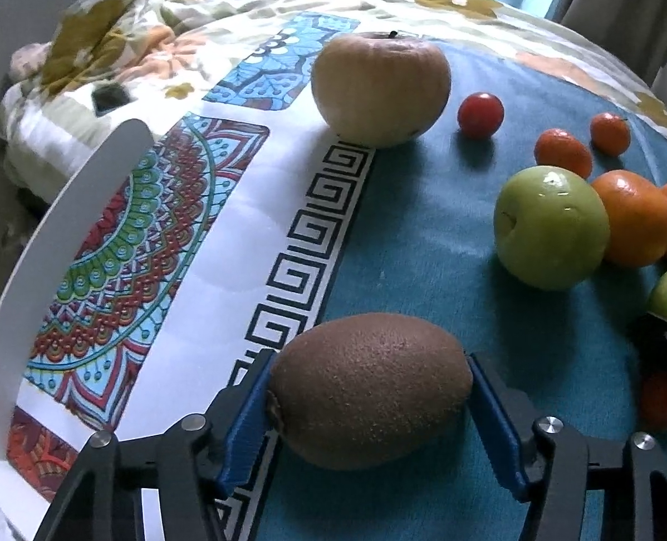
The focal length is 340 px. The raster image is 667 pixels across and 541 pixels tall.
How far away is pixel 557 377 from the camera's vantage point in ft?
0.392

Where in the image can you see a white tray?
(3, 364)

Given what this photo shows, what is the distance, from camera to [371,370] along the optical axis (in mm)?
86

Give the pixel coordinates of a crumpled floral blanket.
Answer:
(114,22)

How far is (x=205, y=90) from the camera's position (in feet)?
1.766

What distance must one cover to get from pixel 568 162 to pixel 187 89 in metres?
0.624

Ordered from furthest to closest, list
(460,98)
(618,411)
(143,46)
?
1. (143,46)
2. (460,98)
3. (618,411)

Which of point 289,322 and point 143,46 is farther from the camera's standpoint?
point 143,46

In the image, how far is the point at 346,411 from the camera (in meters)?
0.082

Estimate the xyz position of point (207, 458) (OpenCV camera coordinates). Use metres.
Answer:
(-0.030, 0.042, 0.065)

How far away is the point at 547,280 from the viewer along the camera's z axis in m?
0.118

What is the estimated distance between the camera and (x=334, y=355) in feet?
0.293

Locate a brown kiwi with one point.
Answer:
[369, 390]

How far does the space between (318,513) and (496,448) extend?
0.068 meters

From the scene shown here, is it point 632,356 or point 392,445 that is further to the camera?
point 632,356

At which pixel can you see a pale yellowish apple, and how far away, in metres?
[378, 87], 0.139 metres

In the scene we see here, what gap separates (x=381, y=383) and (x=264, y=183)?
4.78 inches

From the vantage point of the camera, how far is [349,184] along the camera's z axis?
0.551 ft

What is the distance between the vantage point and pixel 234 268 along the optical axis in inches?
5.72

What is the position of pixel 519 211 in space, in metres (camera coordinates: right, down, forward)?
(0.071, -0.023, 0.117)

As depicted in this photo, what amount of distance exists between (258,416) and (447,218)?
0.406 ft
